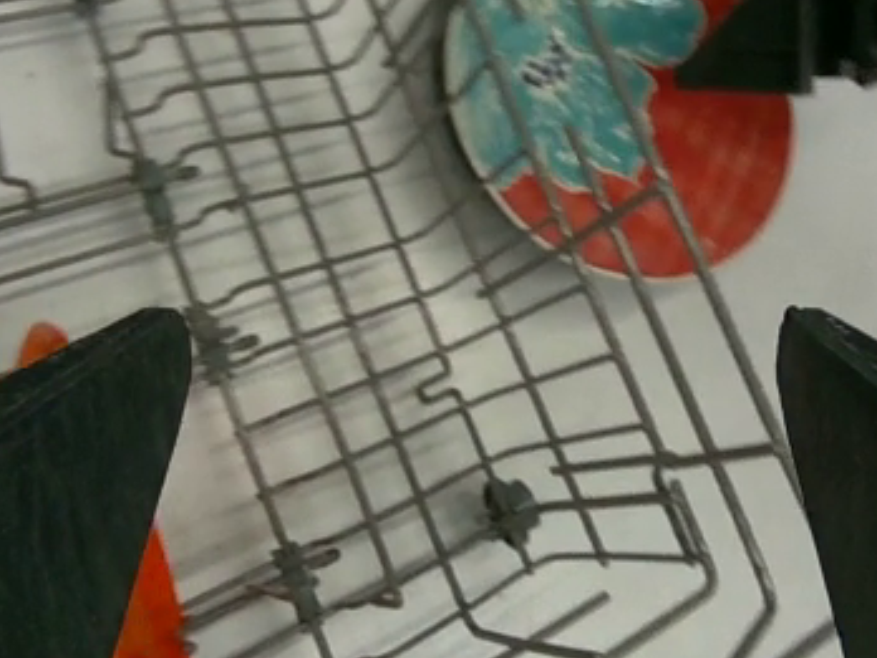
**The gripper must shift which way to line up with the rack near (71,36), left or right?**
Left

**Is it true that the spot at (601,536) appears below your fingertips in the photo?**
Yes

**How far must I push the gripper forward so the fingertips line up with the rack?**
29.1 centimetres

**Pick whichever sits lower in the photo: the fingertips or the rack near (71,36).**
The fingertips

